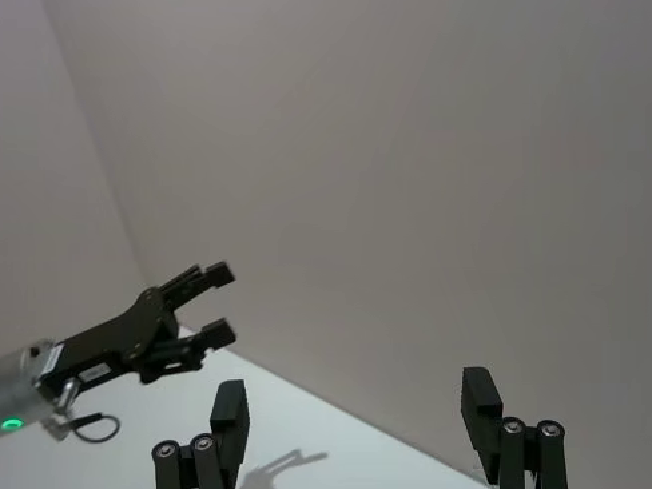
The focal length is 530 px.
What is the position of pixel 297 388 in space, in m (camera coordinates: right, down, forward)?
(-0.038, 0.191, 0.704)

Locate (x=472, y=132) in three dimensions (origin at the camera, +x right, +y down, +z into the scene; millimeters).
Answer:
(98, -74, 347)

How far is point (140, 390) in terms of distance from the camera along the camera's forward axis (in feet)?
2.551

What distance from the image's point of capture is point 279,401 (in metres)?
0.684

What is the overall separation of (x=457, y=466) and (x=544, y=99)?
1.221 ft

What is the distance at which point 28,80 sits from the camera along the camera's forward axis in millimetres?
817

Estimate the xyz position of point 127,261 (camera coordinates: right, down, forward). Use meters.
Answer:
(-0.367, 0.031, 0.985)

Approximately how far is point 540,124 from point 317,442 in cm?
43.7

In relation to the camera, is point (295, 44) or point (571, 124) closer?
point (571, 124)

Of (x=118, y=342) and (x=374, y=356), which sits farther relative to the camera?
(x=374, y=356)

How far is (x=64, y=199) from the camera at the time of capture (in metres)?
0.888

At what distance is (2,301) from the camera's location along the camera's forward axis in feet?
2.787

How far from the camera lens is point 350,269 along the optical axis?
1.684ft

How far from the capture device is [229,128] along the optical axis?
0.574 meters

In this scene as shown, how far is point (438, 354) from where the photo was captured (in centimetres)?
46.9

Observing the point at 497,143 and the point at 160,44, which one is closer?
the point at 497,143

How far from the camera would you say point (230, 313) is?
775 millimetres

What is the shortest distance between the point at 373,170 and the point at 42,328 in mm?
731

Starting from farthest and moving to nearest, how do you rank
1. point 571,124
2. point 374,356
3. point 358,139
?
point 374,356 > point 358,139 > point 571,124

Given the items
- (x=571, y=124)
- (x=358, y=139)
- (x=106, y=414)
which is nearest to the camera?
(x=571, y=124)

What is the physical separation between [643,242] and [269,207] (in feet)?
1.234

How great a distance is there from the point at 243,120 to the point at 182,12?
0.134 metres

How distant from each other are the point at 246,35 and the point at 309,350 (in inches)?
14.32
